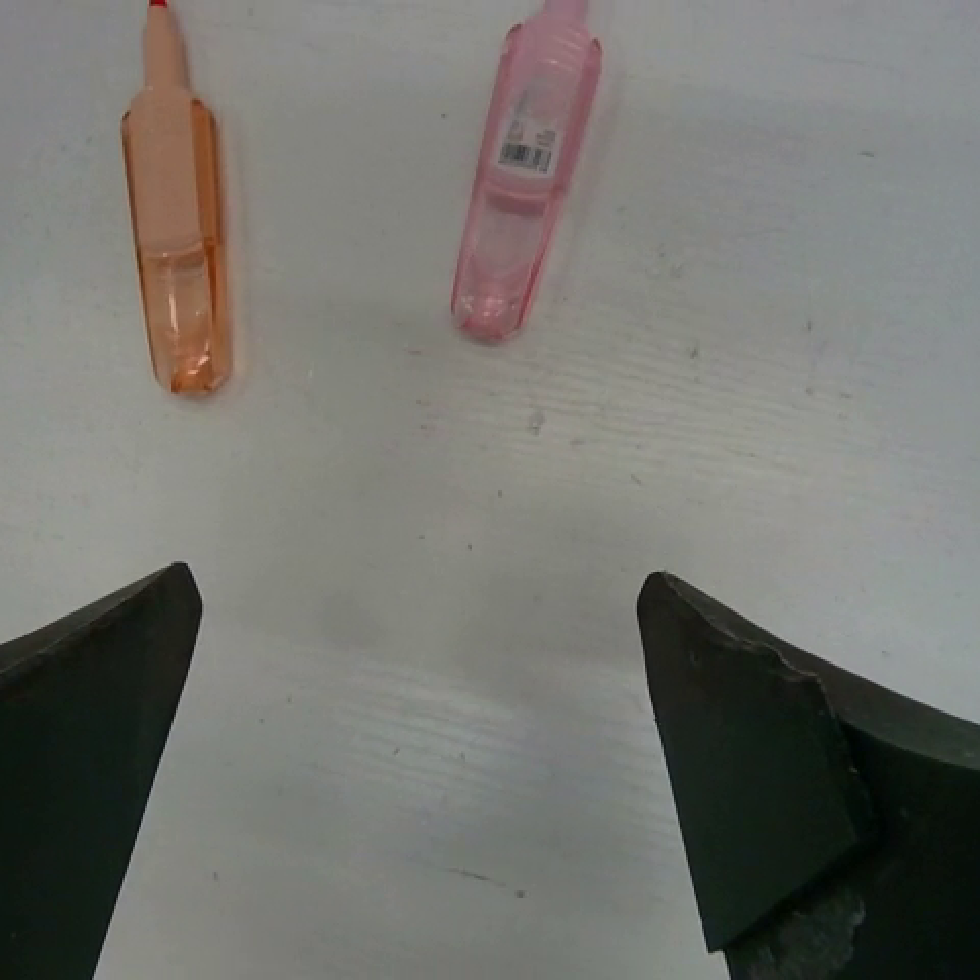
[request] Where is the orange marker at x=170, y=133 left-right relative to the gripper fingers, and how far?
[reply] left by 74 mm
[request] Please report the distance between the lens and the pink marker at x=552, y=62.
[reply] 215 mm
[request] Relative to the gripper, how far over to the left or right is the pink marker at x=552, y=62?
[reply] right by 33 mm
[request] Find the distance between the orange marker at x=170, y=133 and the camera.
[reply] 225 mm
